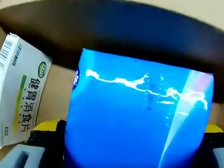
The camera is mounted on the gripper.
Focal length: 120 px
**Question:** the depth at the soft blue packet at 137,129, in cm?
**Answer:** I'd estimate 6.9 cm.

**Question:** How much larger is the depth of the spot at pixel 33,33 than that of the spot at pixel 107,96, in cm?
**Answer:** Close to 2.0 cm.

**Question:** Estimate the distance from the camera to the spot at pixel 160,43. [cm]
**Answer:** Looks like 6.2 cm.

